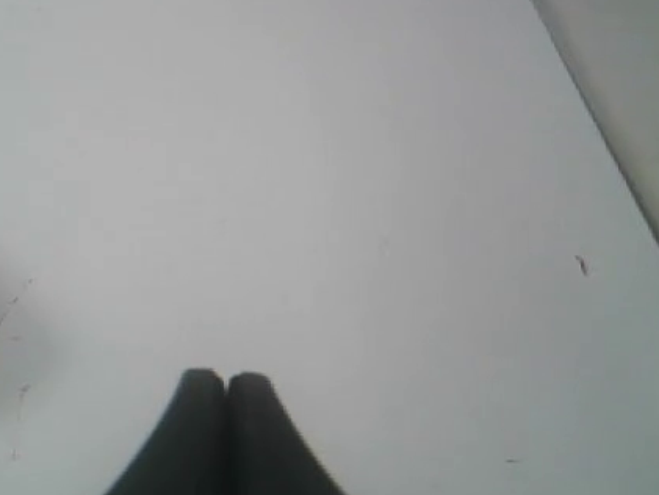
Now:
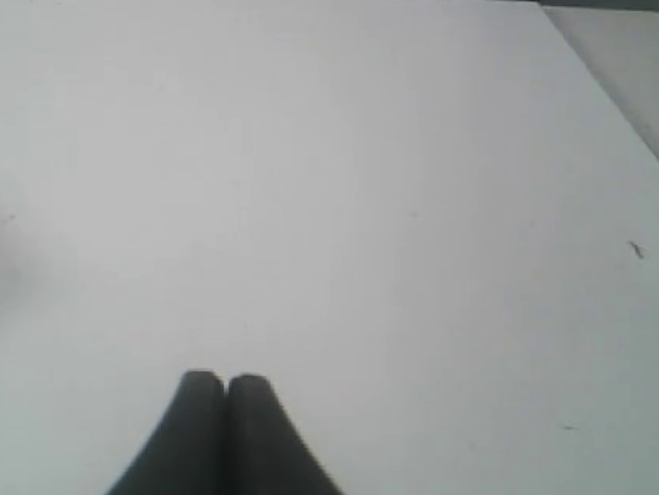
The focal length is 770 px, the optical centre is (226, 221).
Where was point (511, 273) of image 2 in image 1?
[471, 301]
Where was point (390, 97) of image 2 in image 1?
[363, 101]
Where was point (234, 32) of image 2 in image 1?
[211, 29]
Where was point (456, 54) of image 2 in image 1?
[426, 36]
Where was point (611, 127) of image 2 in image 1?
[570, 118]
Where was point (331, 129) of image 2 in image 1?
[308, 147]
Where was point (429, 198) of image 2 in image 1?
[400, 221]
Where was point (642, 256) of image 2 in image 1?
[586, 270]
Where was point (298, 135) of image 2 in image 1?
[278, 158]
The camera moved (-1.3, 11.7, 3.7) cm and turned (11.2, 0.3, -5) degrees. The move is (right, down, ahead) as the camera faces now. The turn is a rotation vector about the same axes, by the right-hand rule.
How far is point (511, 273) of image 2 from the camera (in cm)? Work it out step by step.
In image 1: (471, 301)
Lens distortion: small
Corrected for the turn = (471, 301) rotated by (-11.2, -0.3, 5) degrees = (462, 480)
Shift in y = 480 - 273 = 207 px
Pixels from centre = 480 - 221 = 259 px
Depth = (focal length × move down - pixels from centre × move ahead) / shift = (770 × 11.7 - 259 × 3.7) / 207 = (9009 - 958.3) / 207 = 8050.7 / 207 = 38.9 cm
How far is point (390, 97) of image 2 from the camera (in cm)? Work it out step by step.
In image 1: (363, 101)
Lens distortion: small
Corrected for the turn = (363, 101) rotated by (-11.2, -0.3, 5) degrees = (361, 264)
Shift in y = 264 - 97 = 167 px
Pixels from centre = 264 - 221 = 43 px
Depth = (focal length × move down - pixels from centre × move ahead) / shift = (770 × 11.7 - 43 × 3.7) / 167 = (9009 - 159.1) / 167 = 8849.9 / 167 = 53.0 cm
